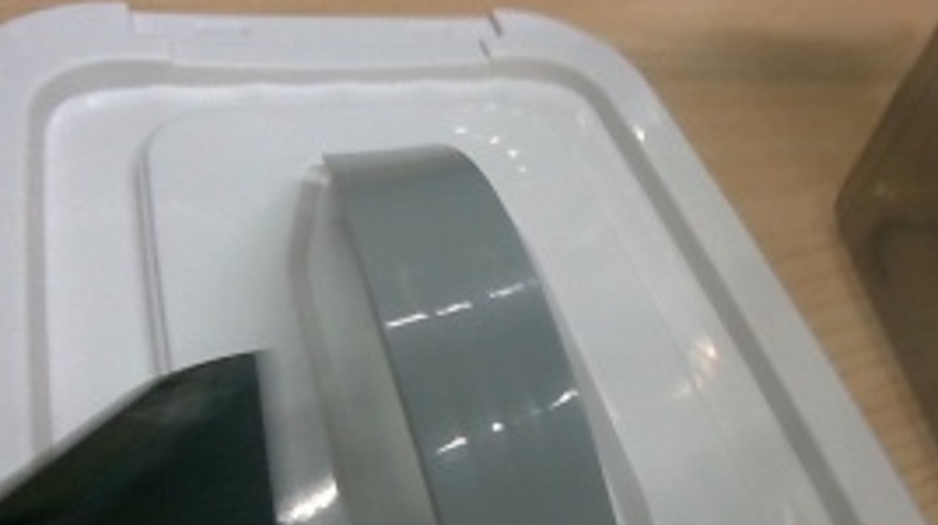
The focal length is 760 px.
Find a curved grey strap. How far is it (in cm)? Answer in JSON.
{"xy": [477, 351], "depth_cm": 11.3}
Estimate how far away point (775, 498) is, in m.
0.167
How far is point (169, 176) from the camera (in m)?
0.170
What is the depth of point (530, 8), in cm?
24.7
